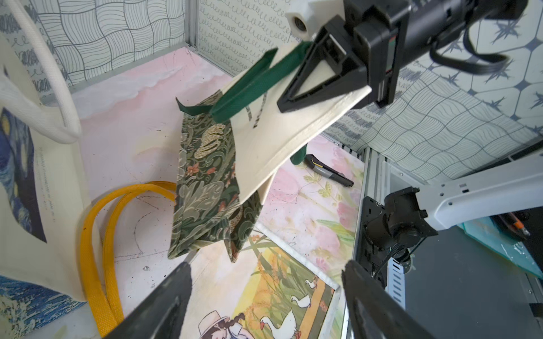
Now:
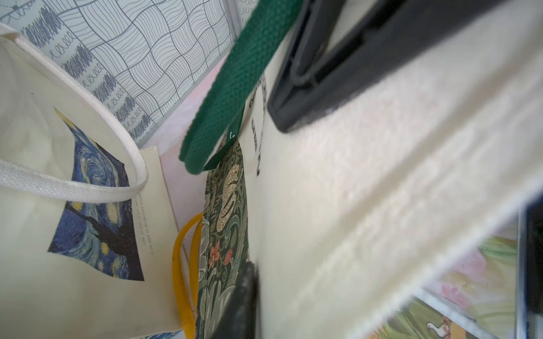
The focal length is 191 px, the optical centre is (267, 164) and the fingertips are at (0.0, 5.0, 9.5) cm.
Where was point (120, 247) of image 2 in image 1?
[24, 198]
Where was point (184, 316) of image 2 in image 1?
[89, 287]
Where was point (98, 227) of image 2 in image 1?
[15, 164]
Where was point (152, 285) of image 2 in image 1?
[53, 249]
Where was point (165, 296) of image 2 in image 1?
[67, 265]
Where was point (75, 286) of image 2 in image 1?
out of view
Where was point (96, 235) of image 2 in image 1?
[13, 171]
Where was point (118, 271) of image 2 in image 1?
[22, 222]
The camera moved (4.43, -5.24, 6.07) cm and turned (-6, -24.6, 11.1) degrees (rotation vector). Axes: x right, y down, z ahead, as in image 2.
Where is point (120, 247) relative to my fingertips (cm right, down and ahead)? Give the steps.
In image 1: (24, 198)
Lens distortion: small
With the camera's turn undone = (24, 198) rotated by (6, 24.6, -11.1) degrees = (176, 196)
Shift in x = 176 - 120 = 56 px
Pixels from centre = 176 - 267 = -91 px
Depth = (focal length * move right - pixels from centre * move ahead) / shift = (191 * 4.43 - (-91) * 6.07) / 56 = (846.13 - (-552.37)) / 56 = 1398.5 / 56 = 25.0 cm
Right of the camera ≈ -19.3 cm
Down from the camera ≈ 10.1 cm
Offset = (right, down, depth) - fingertips = (-19.3, 10.1, 25.0) - (0.0, 5.0, 9.5) = (-19.3, 5.1, 15.5) cm
Is that point where the fingertips would close? no
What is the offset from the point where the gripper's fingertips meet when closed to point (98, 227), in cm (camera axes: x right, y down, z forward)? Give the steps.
In image 1: (15, 164)
Lens distortion: small
With the camera's turn undone = (15, 164) rotated by (6, 24.6, -11.1) degrees = (166, 174)
Shift in x = 166 - 98 = 68 px
Pixels from centre = 166 - 267 = -101 px
Depth = (focal length * move right - pixels from centre * move ahead) / shift = (191 * 4.43 - (-101) * 6.07) / 68 = (846.13 - (-613.07)) / 68 = 1459.2 / 68 = 21.5 cm
Right of the camera ≈ -19.1 cm
Down from the camera ≈ 6.6 cm
Offset = (right, down, depth) - fingertips = (-19.1, 6.6, 21.5) - (0.0, 5.0, 9.5) = (-19.1, 1.6, 12.0) cm
Is that point where the fingertips would close? no
